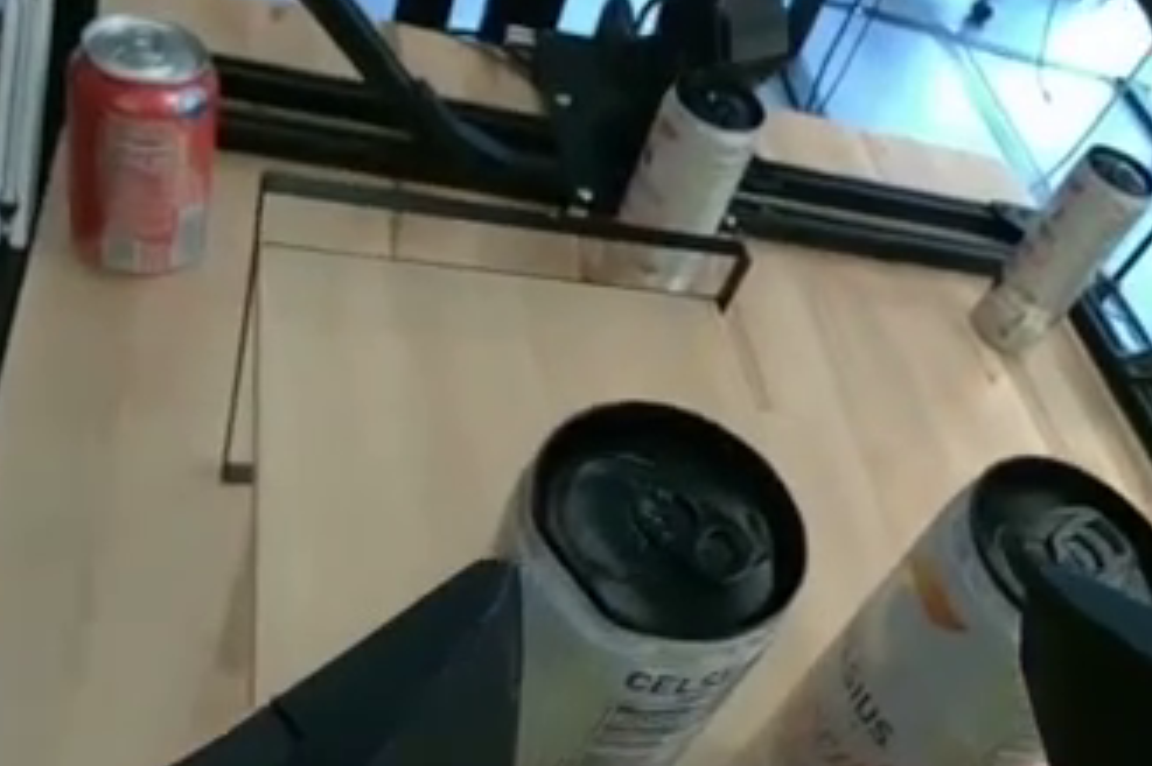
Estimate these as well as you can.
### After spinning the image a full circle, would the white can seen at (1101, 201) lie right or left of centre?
right

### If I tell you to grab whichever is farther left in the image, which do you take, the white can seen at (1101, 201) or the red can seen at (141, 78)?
the red can

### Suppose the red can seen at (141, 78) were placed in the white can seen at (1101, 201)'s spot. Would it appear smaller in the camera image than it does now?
yes

